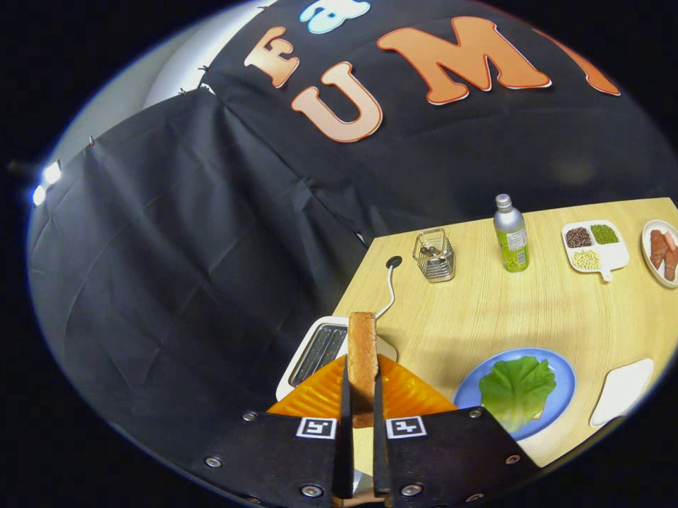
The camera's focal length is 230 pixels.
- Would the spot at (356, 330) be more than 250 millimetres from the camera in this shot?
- Nope
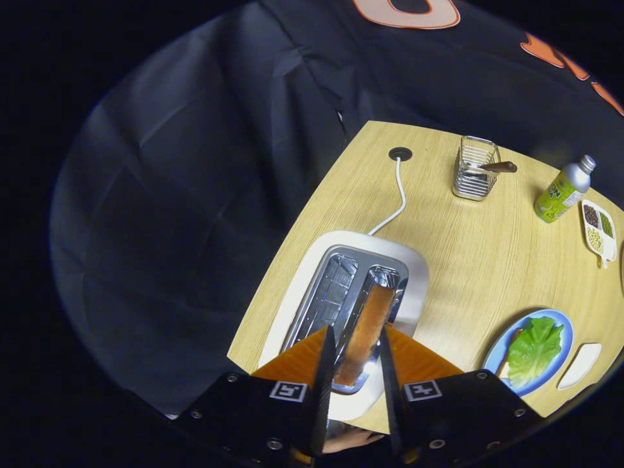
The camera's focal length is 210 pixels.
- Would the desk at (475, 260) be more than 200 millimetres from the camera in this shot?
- Yep
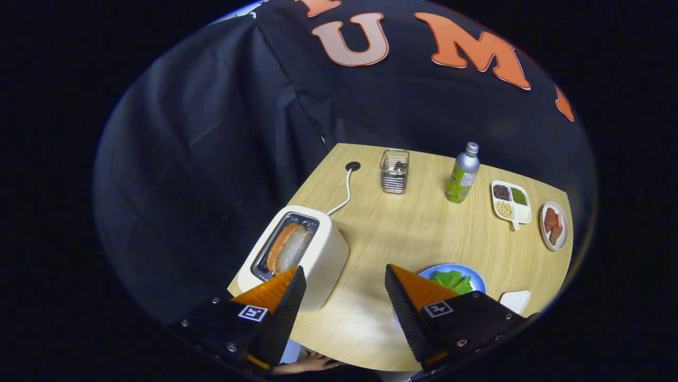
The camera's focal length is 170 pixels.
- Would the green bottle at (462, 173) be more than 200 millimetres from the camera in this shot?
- Yep
